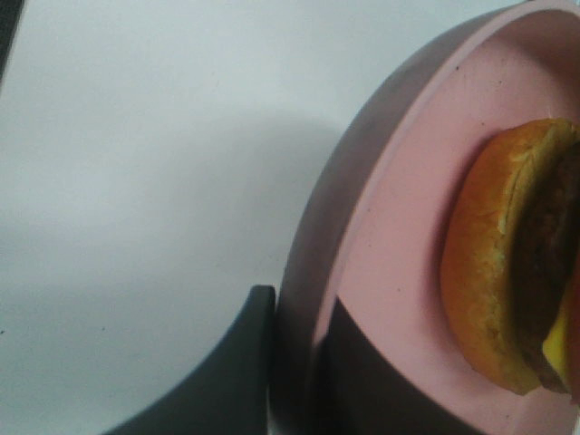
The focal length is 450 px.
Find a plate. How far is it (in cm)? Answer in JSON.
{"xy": [389, 254], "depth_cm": 13.4}
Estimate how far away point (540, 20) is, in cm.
11.8
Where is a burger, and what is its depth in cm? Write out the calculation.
Location: (507, 264)
Opposite edges: (499, 386), (520, 126)
Size in pixels = sqrt((520 - 499)^2 + (386 - 126)^2) = 261 px
Real size ≈ 8.1 cm
Depth = focal length * real size / size in pixels = 450 * 8.1 / 261 = 14.0 cm
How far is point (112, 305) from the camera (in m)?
0.23
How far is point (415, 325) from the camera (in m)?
0.15
